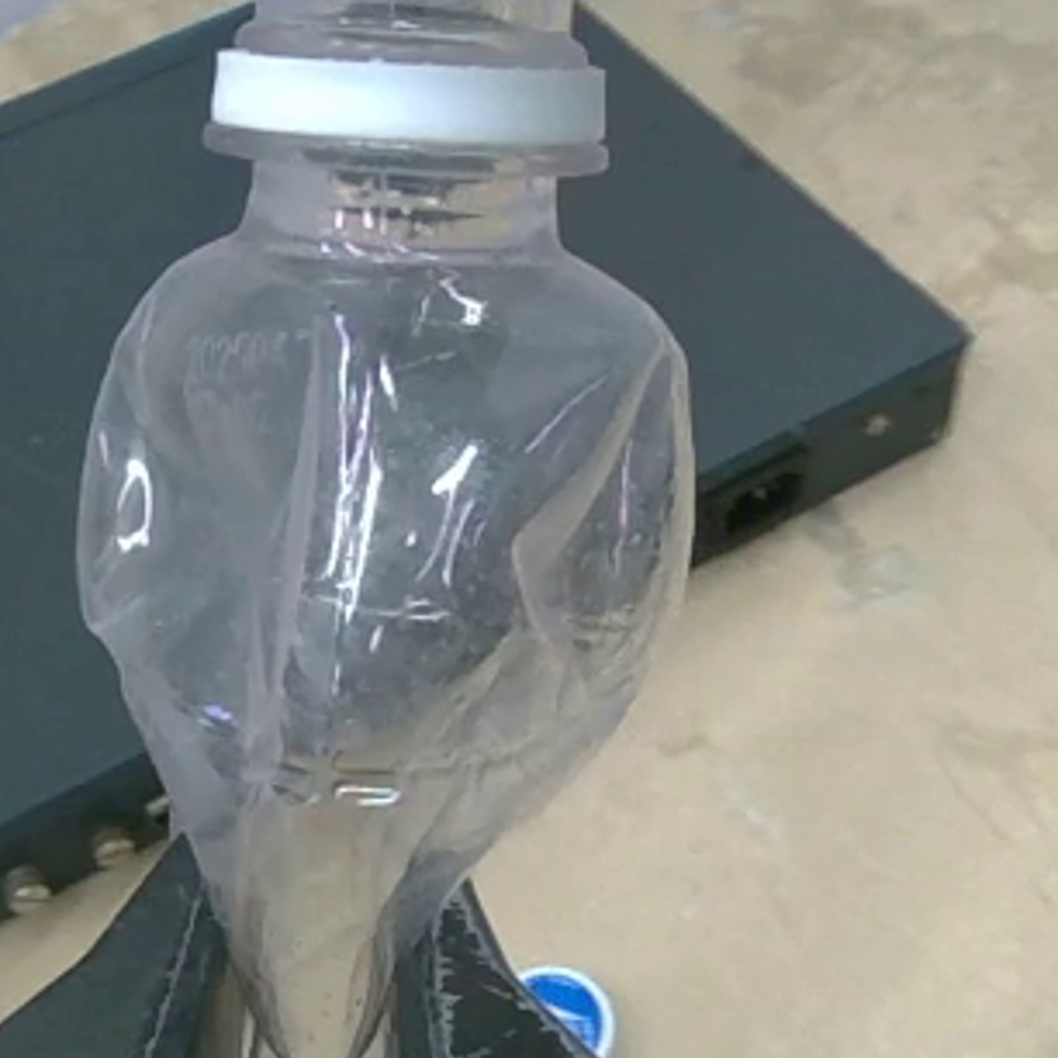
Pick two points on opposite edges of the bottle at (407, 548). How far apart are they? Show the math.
Physical span ≈ 5.2 cm
Edge pixels: (85, 572), (688, 529)
Span in pixels = √((688 − 85)² + (572 − 529)²) = 605 px
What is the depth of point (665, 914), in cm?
37.3
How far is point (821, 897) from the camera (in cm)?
37.1
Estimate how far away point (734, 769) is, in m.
0.395
